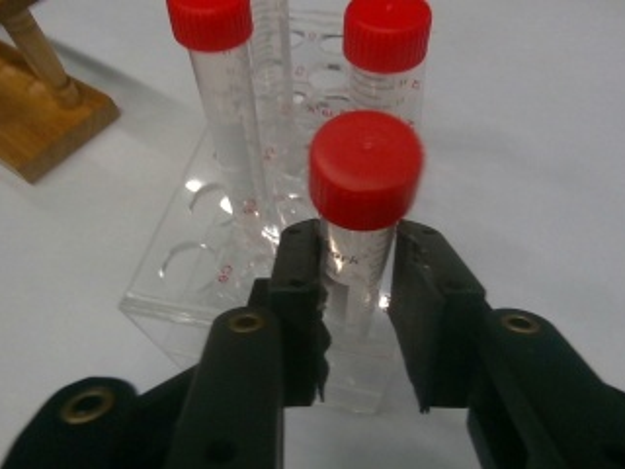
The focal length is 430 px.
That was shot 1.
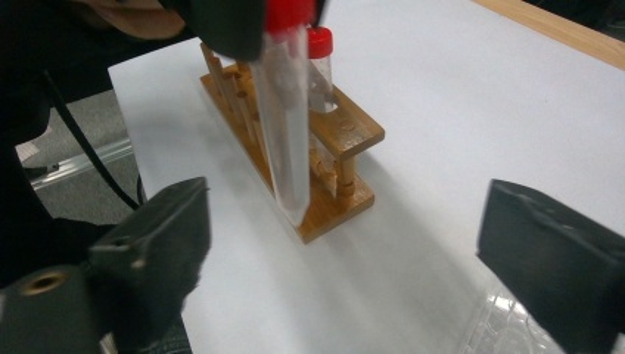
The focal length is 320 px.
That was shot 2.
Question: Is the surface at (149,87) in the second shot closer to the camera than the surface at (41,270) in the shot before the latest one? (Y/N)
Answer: N

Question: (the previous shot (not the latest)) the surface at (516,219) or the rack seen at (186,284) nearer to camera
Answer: rack seen at (186,284)

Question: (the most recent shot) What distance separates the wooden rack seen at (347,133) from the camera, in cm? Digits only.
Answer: 20.1

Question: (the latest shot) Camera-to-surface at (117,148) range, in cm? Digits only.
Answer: 122.5

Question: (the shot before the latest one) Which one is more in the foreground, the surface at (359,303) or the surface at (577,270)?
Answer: surface at (359,303)

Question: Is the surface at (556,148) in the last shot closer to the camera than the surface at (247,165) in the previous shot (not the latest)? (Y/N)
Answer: N

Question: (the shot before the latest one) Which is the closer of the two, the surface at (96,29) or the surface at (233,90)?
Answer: surface at (233,90)

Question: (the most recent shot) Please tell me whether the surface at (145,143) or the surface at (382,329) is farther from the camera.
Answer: surface at (145,143)

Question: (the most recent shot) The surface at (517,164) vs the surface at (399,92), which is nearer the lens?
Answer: surface at (517,164)

